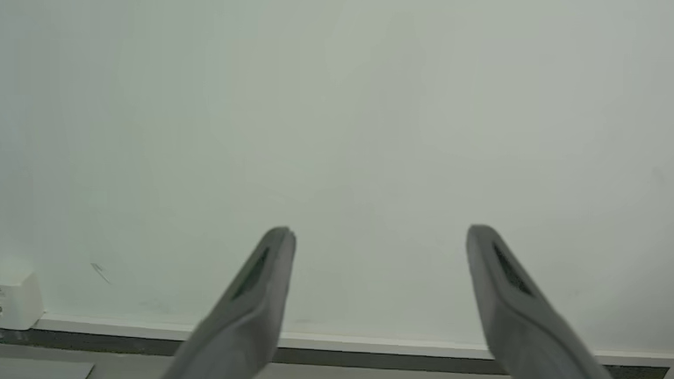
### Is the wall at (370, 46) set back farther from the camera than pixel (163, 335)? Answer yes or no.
no

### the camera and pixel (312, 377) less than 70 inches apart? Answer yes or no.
yes

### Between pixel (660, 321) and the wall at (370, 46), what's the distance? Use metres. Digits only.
0.739

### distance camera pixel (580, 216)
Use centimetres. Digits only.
66.2

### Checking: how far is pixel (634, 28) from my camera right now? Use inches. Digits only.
21.8

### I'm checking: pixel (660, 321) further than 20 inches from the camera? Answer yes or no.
yes

